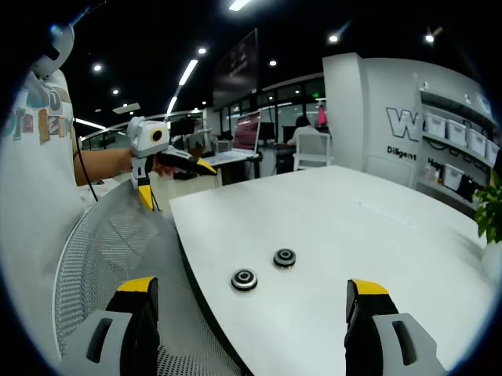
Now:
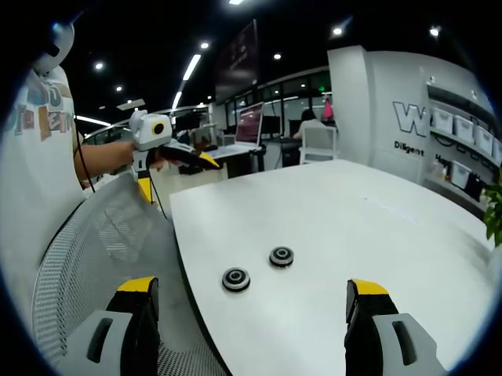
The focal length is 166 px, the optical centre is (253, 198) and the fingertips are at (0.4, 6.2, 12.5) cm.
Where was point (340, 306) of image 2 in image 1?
[340, 305]
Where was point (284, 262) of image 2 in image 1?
[287, 263]
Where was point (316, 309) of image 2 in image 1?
[319, 307]
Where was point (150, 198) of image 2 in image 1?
[151, 205]
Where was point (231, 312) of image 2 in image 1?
[241, 310]
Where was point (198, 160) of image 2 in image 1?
[196, 166]
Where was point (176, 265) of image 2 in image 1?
[181, 268]
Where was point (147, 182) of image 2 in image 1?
[148, 190]
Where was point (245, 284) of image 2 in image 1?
[253, 283]
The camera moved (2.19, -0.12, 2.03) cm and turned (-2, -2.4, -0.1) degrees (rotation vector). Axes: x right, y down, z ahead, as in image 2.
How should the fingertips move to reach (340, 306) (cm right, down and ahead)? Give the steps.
Match in image 1: (340, 305)
Lens distortion: too large to triangulate
Estimated depth ≈ 18.1 cm
Right of the camera ≈ 12.8 cm
Down from the camera ≈ 16.0 cm
From the fingertips = (right, down, depth) − fingertips = (12.8, 16.0, 18.1) − (0.4, 6.2, 12.5) = (12.4, 9.8, 5.6) cm
Between the fingers? no
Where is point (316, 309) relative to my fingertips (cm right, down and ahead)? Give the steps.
Match in image 1: (319, 307)
Lens distortion: too large to triangulate
Estimated depth ≈ 18.5 cm
Right of the camera ≈ 9.0 cm
Down from the camera ≈ 15.9 cm
From the fingertips = (right, down, depth) − fingertips = (9.0, 15.9, 18.5) − (0.4, 6.2, 12.5) = (8.6, 9.7, 6.0) cm
Between the fingers? no
